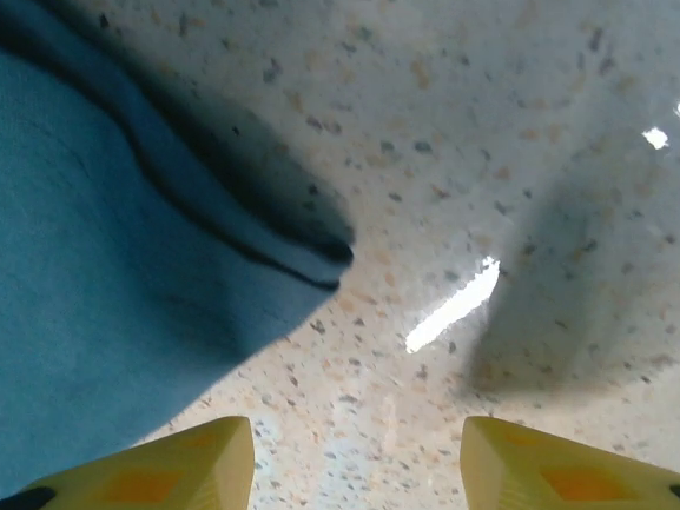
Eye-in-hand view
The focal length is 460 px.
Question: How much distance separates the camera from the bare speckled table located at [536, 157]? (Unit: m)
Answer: 0.064 m

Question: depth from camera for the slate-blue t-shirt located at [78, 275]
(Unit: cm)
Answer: 9.7 cm

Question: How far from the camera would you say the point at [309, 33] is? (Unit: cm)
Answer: 6.3 cm

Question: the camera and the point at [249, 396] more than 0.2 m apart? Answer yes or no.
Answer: No

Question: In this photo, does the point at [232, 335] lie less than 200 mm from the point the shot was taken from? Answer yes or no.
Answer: Yes

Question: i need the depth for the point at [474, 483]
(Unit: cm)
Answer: 8.3 cm

